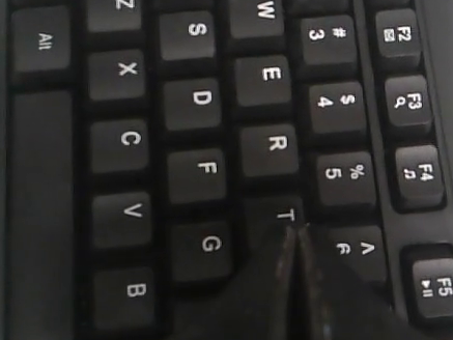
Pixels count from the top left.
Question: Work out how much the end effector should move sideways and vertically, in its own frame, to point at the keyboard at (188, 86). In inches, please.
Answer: left 1.1 in / up 1.6 in

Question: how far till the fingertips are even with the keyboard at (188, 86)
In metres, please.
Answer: approximately 0.031 m

